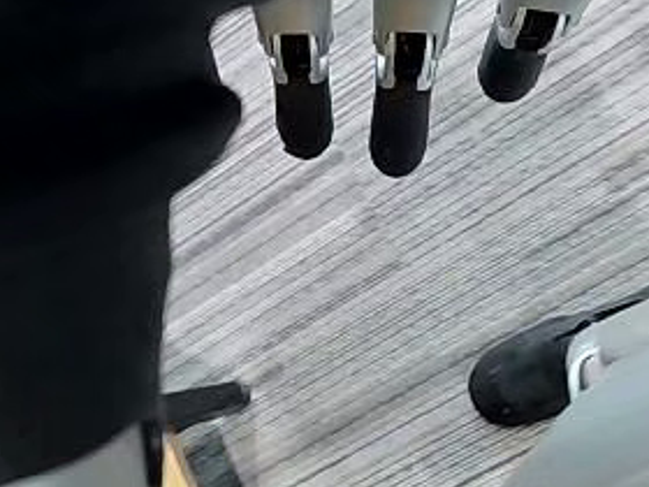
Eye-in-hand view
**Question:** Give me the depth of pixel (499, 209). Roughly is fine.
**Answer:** 0.55m

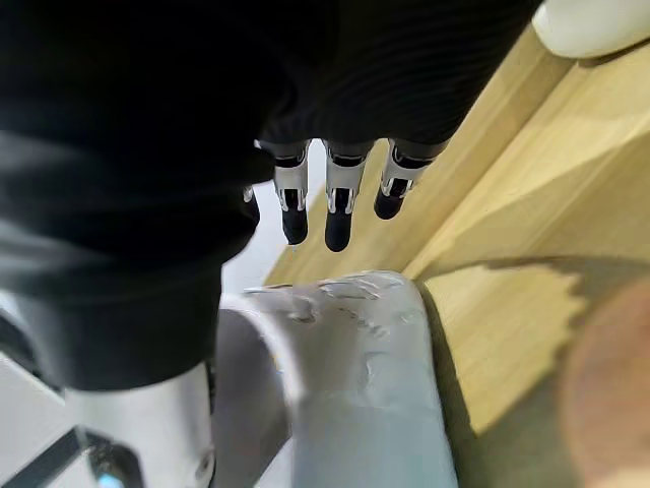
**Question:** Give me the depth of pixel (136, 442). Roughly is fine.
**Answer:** 0.06m

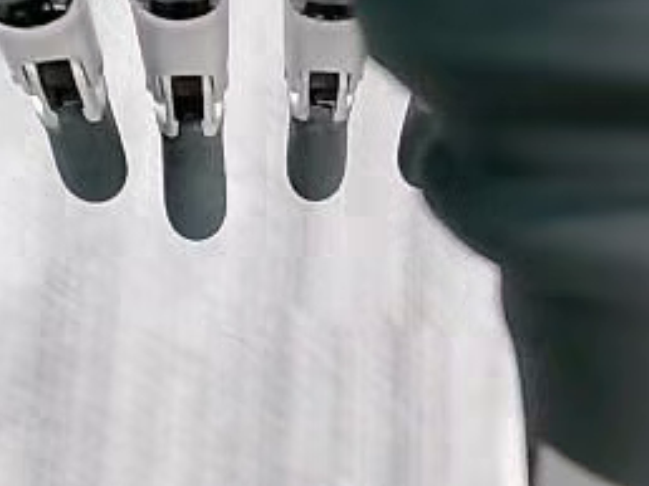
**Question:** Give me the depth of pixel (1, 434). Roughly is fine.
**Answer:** 0.52m

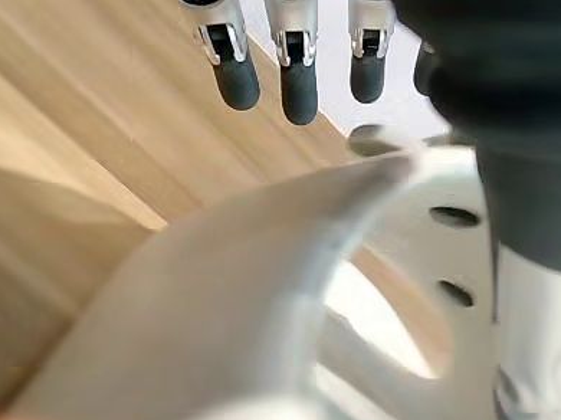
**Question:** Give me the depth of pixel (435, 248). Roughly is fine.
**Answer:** 0.13m

